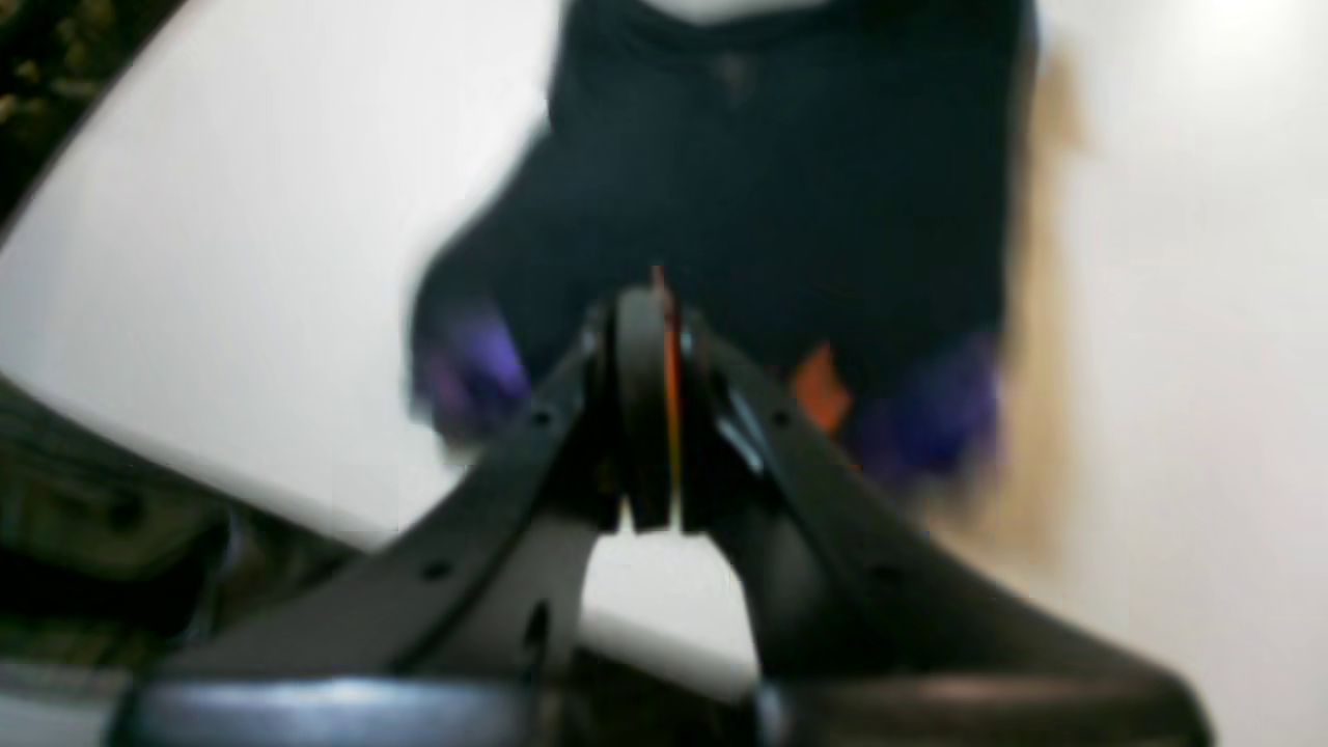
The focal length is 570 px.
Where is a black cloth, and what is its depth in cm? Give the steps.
Position in the image: (772, 154)
Edge pixels: (511, 178), (1008, 201)
Size in the image = sqrt((1008 - 511)^2 + (201 - 178)^2) = 498 px
True size: about 21.4 cm
Depth = focal length * true size / size in the image = 570 * 21.4 / 498 = 24.5 cm
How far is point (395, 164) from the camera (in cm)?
31.0
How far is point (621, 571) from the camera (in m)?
0.206
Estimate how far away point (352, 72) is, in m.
0.364
